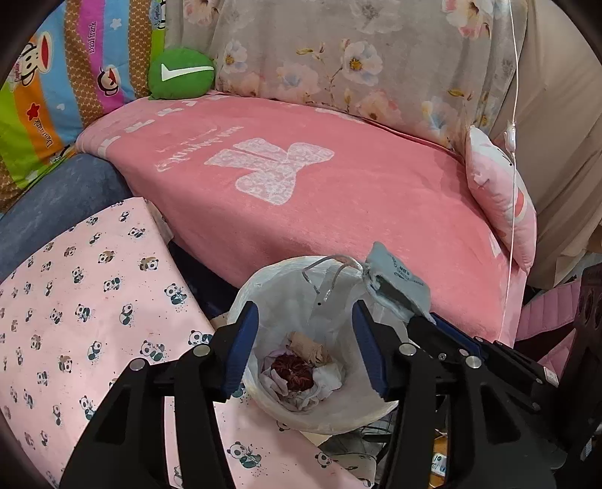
Question: Tell me if the pouch at (x=399, y=275) is nearer to the camera than 17in. (yes/no)
Answer: Yes.

Question: Is the gap between the camera and the pink blanket at (x=338, y=188) smaller than 9.2in? (yes/no)
Answer: No.

Question: For this photo, is the pink pillow at (x=500, y=203) or the green cushion at (x=179, y=76) closer to the camera?
Answer: The pink pillow.

Question: Looking at this photo, what's the depth of the white bag at (x=263, y=293)?
Answer: 12.7in.

Question: What is the depth value of the spot at pixel (x=188, y=161)?
Answer: 16.8in.

Question: Measure how much further back the spot at pixel (x=339, y=151) is relative to the spot at pixel (x=271, y=326).
Answer: 5.6in.

